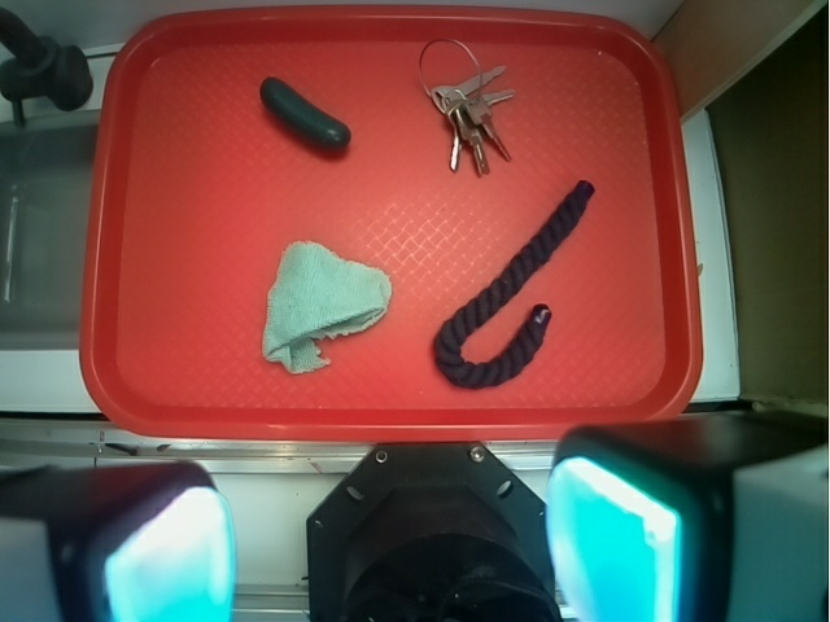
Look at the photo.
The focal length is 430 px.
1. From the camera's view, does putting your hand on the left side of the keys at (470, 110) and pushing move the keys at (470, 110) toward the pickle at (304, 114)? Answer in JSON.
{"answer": "no"}
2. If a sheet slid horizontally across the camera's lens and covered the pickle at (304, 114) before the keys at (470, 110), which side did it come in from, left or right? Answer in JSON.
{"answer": "left"}
